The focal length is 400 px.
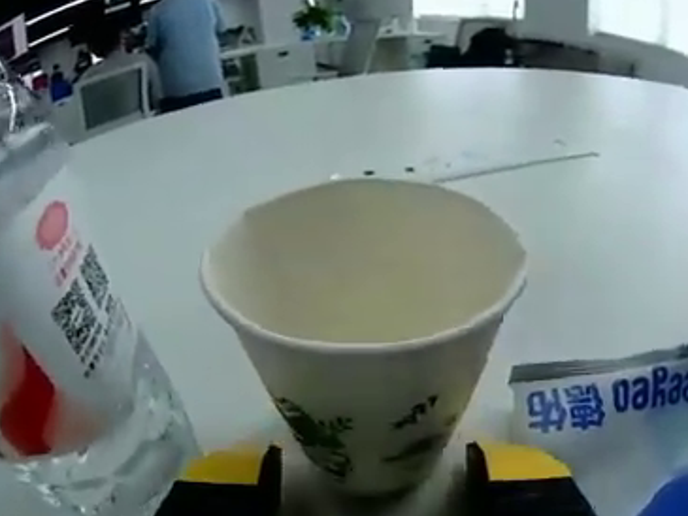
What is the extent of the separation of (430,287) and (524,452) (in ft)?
0.179

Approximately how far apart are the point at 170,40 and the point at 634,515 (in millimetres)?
2585

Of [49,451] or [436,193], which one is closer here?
[49,451]

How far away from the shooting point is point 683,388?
0.106 metres

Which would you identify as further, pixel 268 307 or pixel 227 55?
pixel 227 55

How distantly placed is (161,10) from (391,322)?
2.533 m

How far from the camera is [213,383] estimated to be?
0.525 ft

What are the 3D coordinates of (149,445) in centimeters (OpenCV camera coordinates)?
(-5.1, 4.8, 8.6)

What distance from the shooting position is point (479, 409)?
0.138 m

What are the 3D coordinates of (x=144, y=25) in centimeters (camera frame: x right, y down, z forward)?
(-127.9, -149.0, 199.0)

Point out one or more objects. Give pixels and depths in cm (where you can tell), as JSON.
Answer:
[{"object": "round white counter", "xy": [624, 211], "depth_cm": 25.3}, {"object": "white-and-blue printed packet", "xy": [621, 403], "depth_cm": 10.8}, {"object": "red-and-white label", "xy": [2, 287]}]

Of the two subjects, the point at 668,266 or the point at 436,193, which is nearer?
the point at 436,193

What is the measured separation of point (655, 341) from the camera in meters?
0.149

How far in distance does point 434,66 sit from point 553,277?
2607mm

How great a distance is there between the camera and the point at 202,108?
0.700 metres

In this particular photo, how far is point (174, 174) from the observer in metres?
0.390

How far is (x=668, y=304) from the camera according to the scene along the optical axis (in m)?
0.168

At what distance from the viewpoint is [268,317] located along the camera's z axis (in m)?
0.110
